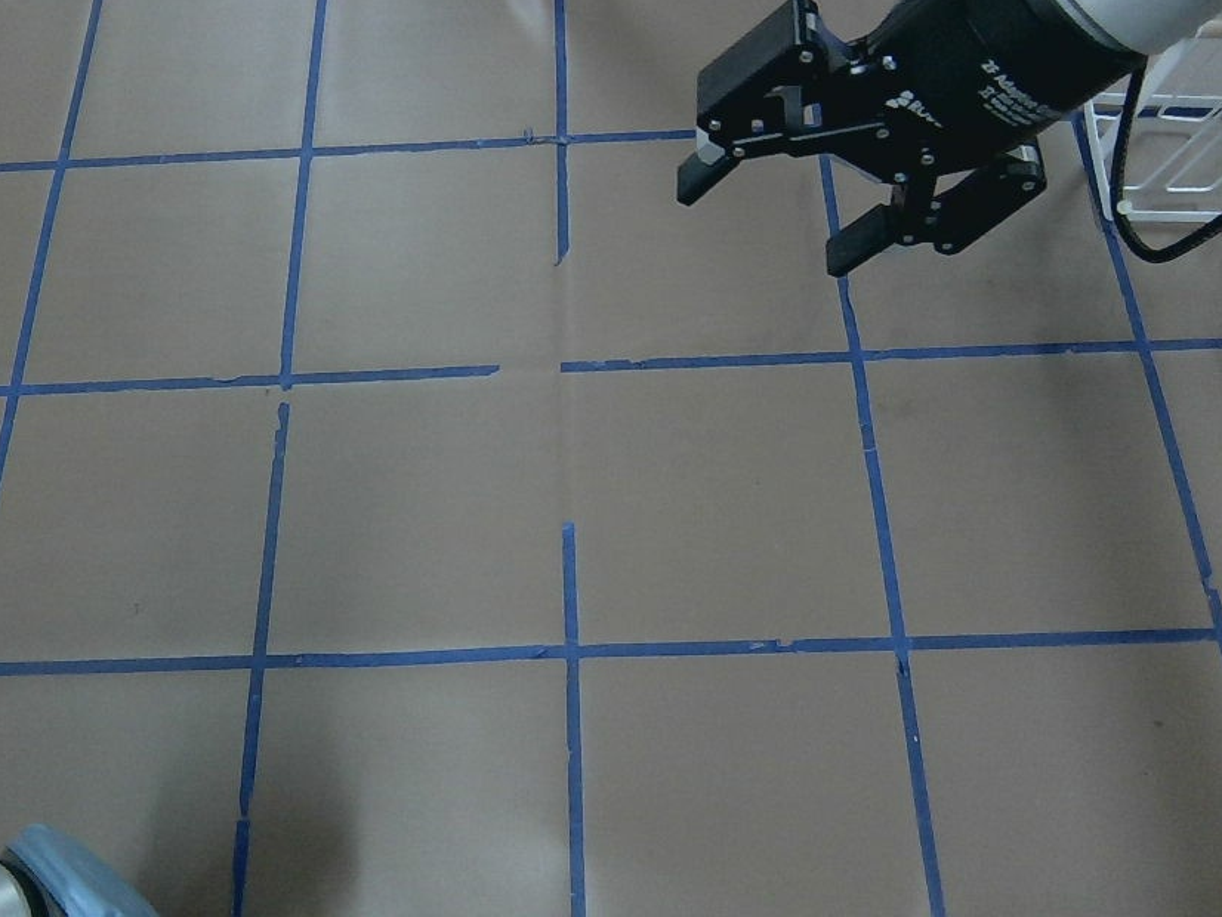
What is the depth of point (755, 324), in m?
0.89
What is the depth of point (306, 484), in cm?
85.3
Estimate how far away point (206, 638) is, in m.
0.80
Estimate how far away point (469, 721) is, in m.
0.77
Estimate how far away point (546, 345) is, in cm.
89.5
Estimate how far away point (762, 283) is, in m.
0.91
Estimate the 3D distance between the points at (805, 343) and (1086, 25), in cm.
54.3
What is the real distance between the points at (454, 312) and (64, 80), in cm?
49.2
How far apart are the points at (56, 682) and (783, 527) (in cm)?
57.7
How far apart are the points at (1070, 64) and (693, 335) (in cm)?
54.0
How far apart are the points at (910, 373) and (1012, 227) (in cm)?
17.5
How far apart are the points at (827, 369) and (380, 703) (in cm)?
45.0
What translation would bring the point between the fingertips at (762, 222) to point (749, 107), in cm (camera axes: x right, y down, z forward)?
-2.2, -3.4, -7.9
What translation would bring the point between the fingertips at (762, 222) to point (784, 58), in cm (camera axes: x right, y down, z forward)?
-1.3, -4.6, -10.3
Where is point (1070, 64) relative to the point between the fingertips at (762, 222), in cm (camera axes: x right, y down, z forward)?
7.7, -3.3, -13.8
